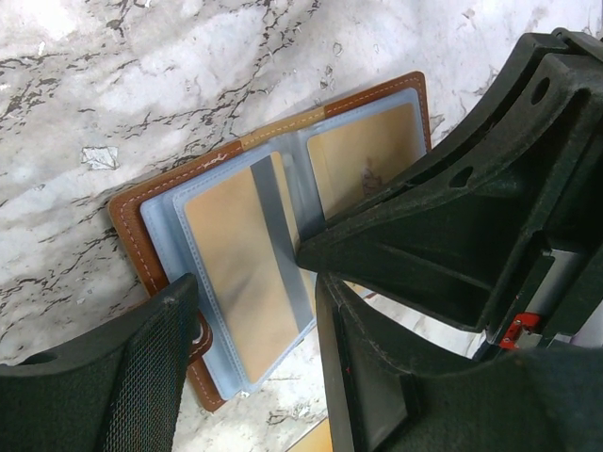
The depth offset of the point at 240,204 relative to the point at 147,221 is 2 cm.
The depth offset of the point at 431,78 relative to the point at 0,67 is 14 cm.
The depth offset of the point at 309,429 relative to the point at 567,269 is 9 cm.
Looking through the camera, the point at 296,424 is about 22 cm away.
As the crow flies, the point at 147,221 to the point at 0,67 is 6 cm.
